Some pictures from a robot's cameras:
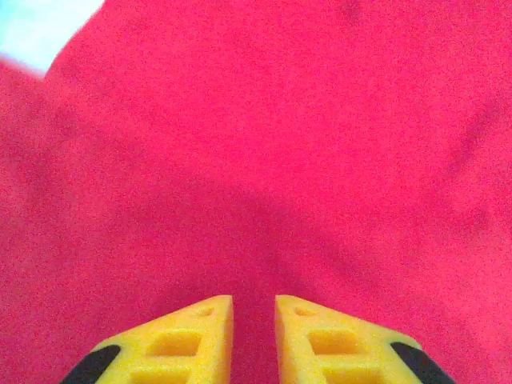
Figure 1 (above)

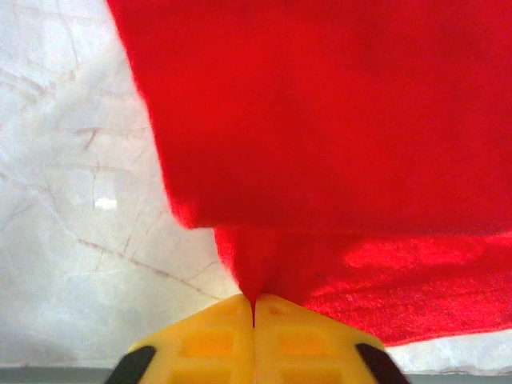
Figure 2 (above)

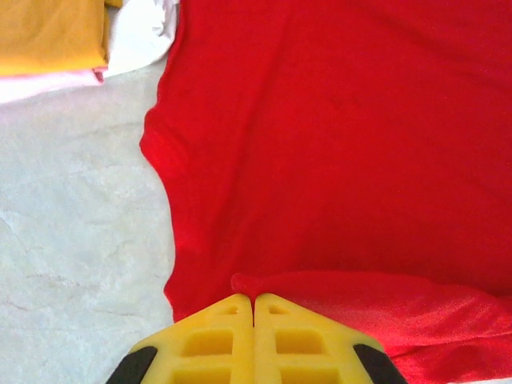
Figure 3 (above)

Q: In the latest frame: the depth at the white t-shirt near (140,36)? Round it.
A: 27 cm.
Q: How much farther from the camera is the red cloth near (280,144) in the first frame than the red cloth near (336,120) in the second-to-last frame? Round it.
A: 4 cm.
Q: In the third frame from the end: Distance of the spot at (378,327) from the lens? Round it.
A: 7 cm.
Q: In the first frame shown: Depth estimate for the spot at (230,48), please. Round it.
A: 11 cm.
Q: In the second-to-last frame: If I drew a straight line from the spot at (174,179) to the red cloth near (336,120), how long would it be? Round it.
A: 4 cm.
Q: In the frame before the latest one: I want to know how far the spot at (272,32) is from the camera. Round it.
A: 7 cm.
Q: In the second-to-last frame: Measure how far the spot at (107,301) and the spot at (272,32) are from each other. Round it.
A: 8 cm.
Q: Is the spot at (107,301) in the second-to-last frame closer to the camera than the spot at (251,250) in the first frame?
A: Yes.
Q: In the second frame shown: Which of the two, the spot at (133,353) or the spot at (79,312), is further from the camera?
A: The spot at (79,312).
